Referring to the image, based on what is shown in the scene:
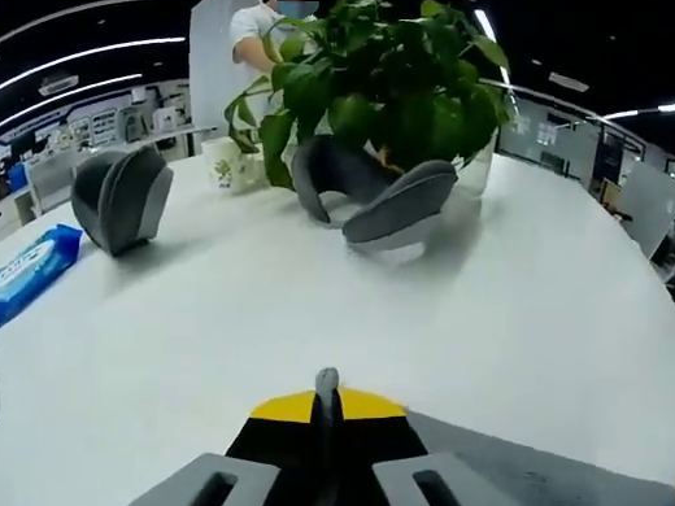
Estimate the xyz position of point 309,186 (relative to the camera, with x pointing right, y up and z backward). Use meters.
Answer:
(-0.029, 0.069, -0.277)

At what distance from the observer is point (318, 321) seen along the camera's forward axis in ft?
0.542

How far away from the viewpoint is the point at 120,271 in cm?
19.8

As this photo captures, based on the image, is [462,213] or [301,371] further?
[462,213]

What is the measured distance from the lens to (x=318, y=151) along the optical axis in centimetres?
29.2

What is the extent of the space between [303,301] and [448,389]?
10.7 cm

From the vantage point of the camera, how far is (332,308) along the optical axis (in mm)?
177

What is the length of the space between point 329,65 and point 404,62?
0.249ft

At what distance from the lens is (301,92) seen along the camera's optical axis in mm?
250

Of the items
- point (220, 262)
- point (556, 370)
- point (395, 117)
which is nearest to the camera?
point (556, 370)

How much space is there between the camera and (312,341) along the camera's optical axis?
0.150m

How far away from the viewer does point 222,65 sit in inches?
88.31

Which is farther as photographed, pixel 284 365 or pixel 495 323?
pixel 495 323

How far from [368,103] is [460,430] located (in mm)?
269

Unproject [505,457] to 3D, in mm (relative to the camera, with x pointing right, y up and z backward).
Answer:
(79, -93, -83)

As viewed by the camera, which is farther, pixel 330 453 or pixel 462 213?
pixel 462 213

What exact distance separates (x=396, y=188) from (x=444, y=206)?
0.207 m

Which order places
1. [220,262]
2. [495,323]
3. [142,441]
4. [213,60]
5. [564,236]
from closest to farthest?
[142,441] < [495,323] < [220,262] < [564,236] < [213,60]

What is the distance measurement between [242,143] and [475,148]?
28.1 centimetres

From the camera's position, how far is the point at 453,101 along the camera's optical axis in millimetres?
209

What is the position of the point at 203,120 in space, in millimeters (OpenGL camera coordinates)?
(-1596, 1606, -2734)

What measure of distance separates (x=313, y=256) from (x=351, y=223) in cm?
4.2

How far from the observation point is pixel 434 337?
0.507 ft
